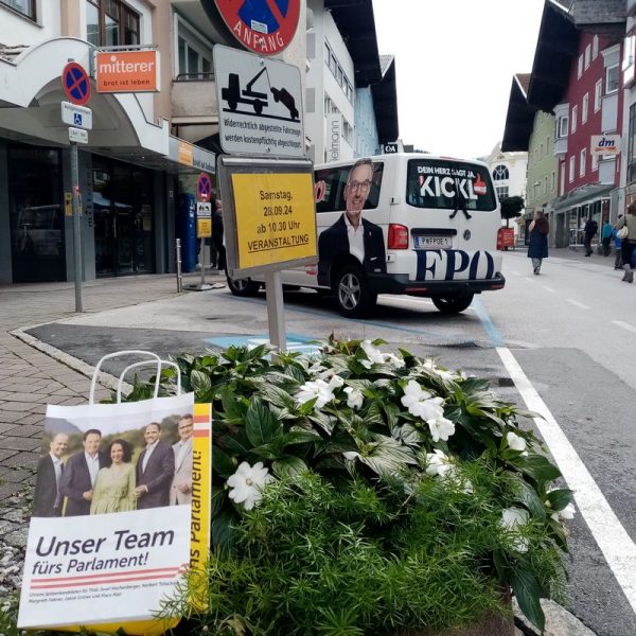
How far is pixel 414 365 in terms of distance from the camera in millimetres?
2904

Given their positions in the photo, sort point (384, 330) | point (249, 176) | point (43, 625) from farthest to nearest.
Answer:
point (384, 330)
point (249, 176)
point (43, 625)

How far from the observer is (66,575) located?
5.85 ft

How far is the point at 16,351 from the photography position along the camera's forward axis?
7078 millimetres

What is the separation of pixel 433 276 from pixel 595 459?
554 centimetres

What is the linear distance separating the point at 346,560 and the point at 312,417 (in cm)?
56

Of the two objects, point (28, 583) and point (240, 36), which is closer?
point (28, 583)

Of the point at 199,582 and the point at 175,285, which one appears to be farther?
the point at 175,285

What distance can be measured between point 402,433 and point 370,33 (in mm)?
44698

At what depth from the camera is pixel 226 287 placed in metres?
15.5

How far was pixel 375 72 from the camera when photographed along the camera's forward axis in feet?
163

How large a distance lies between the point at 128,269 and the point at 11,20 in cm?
842

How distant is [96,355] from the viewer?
681cm

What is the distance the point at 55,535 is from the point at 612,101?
4003cm

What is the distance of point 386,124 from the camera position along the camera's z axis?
73750 millimetres

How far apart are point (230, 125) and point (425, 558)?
2.46m

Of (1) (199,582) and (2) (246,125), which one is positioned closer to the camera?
(1) (199,582)

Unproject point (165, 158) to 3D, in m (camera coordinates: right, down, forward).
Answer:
(-4.08, -4.28, 19.27)

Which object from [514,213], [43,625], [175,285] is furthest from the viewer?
[514,213]

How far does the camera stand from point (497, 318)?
10.3 metres

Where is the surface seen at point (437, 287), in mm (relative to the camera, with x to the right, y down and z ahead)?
(1566, -397, 9438)

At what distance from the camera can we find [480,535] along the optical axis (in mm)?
1926

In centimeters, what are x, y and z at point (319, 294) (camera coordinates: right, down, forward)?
(3, -45, 1344)
